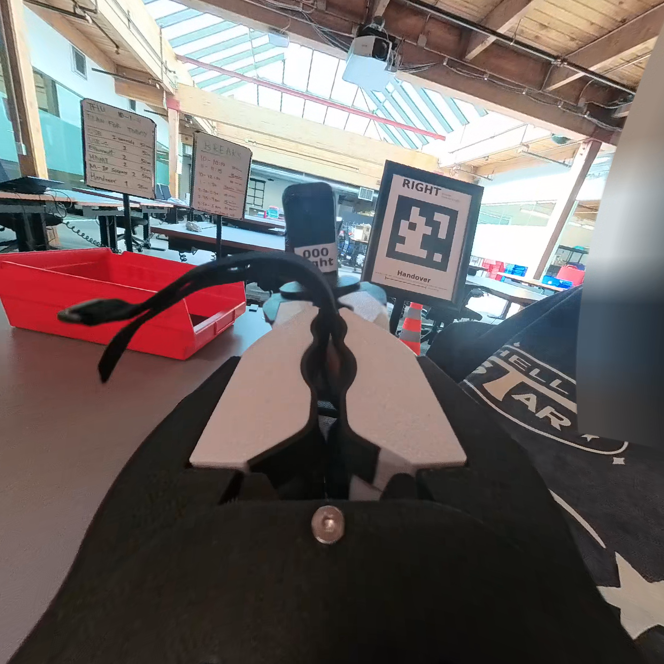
Question: I'm trying to tell which is farther from the camera, the worktop at (69, 414) or the point at (70, 177).
Answer: the point at (70, 177)

Question: Estimate the distance between the camera and the red bin at (105, 286).
Answer: 0.368m

Question: What's the range from the camera to the point at (94, 184)?
Answer: 1.184m

Question: I'm wondering how far the point at (351, 448) is from the red bin at (105, 286).
Answer: 0.434m

Question: How long would a straight line from the worktop at (69, 414) to the point at (538, 330) be?
Answer: 0.499m

